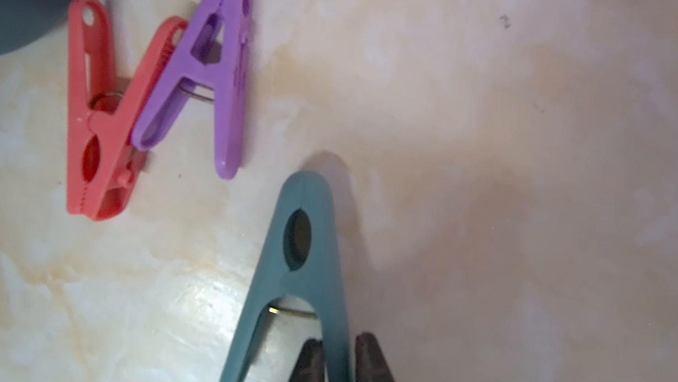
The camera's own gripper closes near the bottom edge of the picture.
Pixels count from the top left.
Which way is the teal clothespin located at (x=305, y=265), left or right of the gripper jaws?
left
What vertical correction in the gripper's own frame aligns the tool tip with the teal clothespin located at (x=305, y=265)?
up: 2.1 cm
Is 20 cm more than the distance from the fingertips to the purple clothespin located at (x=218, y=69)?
yes
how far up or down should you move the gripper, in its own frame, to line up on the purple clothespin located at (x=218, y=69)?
up: 6.2 cm
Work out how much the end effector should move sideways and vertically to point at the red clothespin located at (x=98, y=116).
left: 6.7 cm, up: 5.1 cm
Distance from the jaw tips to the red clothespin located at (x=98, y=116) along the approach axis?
3.0 cm
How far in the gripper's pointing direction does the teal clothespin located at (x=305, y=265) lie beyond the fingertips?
1.1 cm
